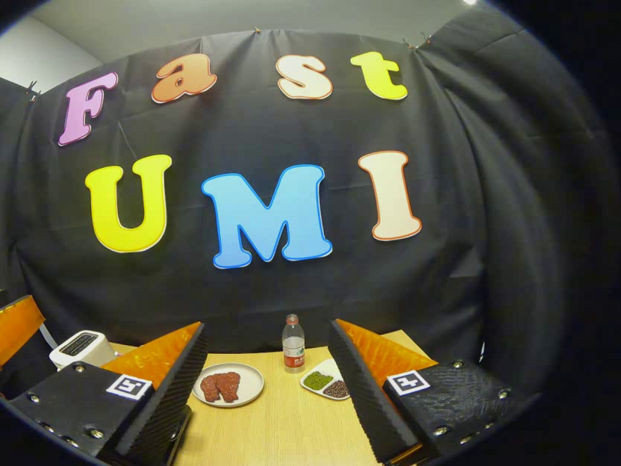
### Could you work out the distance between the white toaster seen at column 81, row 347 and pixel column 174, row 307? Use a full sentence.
The straight-line distance between the white toaster seen at column 81, row 347 and pixel column 174, row 307 is 0.333 m.

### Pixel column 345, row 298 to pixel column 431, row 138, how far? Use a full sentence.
The vector from pixel column 345, row 298 to pixel column 431, row 138 has a length of 0.661 m.

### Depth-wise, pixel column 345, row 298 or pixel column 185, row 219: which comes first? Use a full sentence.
Looking at pixel column 345, row 298 and pixel column 185, row 219, what sits nearer the lens is pixel column 185, row 219.

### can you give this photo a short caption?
gripper facing a table with food and colourful letters behind

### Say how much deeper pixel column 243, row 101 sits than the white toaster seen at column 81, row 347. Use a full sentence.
With the white toaster seen at column 81, row 347 set to zero depth, pixel column 243, row 101 sits at 0.267 m.

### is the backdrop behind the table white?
no, it's black

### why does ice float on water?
ice floats because it's less dense than liquid water.

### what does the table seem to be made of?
it looks like it's made of light-coloured wood.

